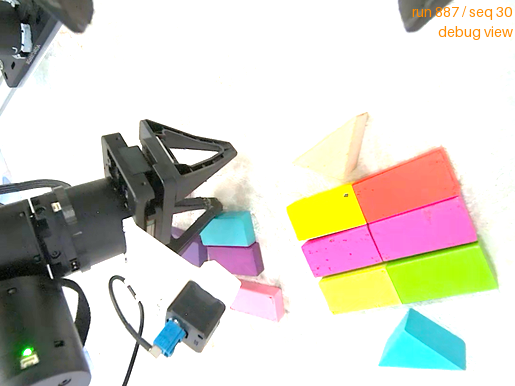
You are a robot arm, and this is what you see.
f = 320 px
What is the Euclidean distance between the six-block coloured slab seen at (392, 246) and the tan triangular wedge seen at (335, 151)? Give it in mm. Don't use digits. Seventy-six millimetres.
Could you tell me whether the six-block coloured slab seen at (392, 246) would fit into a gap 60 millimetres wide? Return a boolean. True
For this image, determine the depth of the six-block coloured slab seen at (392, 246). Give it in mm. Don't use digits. Two hundred thirty millimetres.
